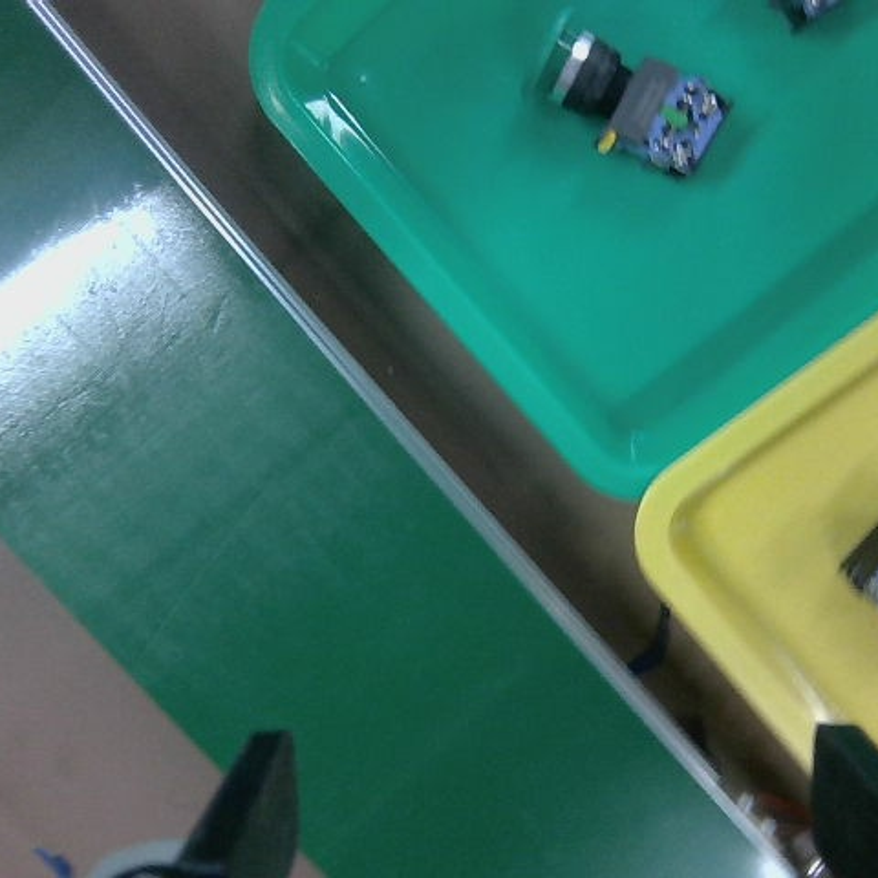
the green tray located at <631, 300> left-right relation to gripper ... Right.
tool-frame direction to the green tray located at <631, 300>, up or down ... Up.
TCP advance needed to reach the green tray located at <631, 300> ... 21.9 centimetres.
